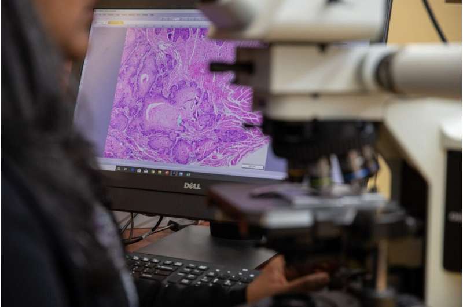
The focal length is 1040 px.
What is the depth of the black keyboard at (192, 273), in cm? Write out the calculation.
Endpoints: (127, 260), (254, 278)
Real size: about 16.2 cm
Apparent size = sqrt((254 - 127)^2 + (278 - 260)^2) = 128 px
Depth = focal length * real size / apparent size = 1040 * 16.2 / 128 = 131.6 cm
